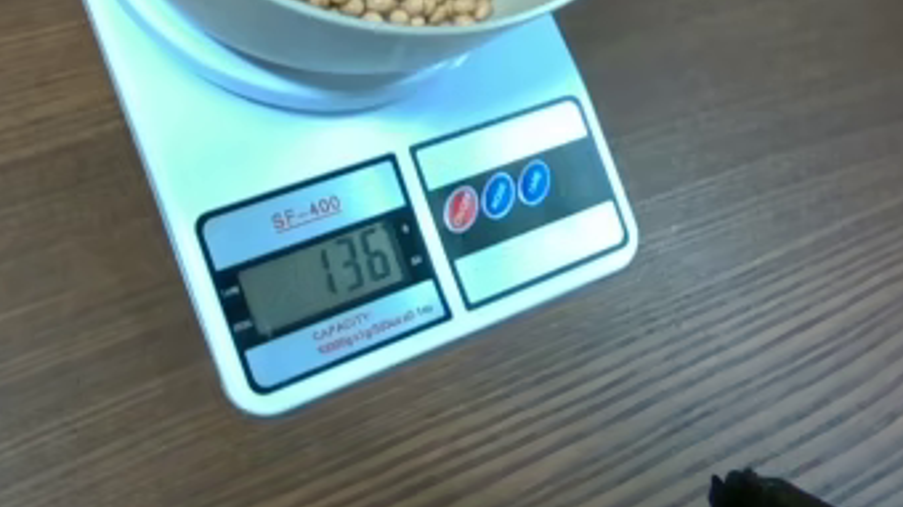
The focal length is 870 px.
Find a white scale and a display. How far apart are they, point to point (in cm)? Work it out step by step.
White scale: at (394, 208), depth ≈ 26.8 cm
Display: at (346, 264), depth ≈ 26.0 cm
Gap across the image ≈ 2.2 cm
Depth gap = 26.8 − 26.0 = 0.8 cm
Distance = √(gap across the image² + depth gap²) = √(2.2² + 0.8²) = 2.3 cm
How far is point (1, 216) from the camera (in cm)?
25.7
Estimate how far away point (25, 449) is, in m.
0.242
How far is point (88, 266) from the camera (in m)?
0.260
